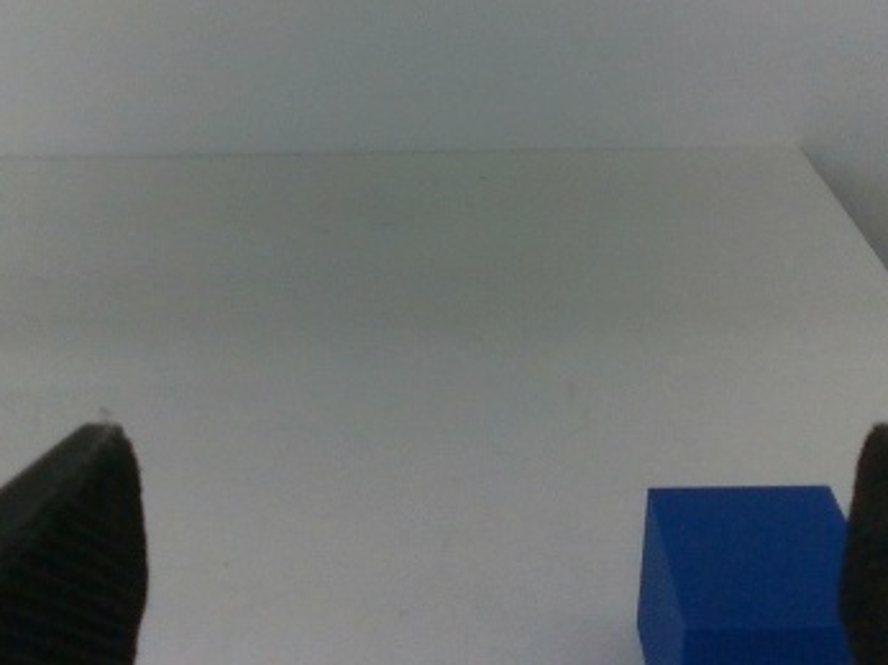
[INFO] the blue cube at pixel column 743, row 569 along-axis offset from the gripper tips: 0.135 meters
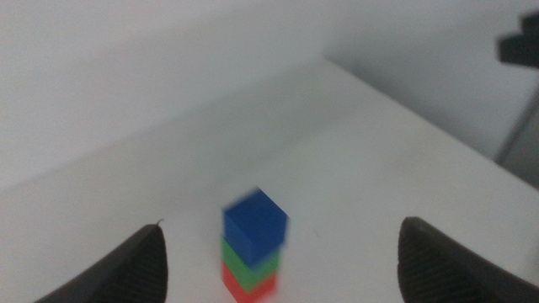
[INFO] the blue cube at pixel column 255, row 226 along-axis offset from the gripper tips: 0.237 meters
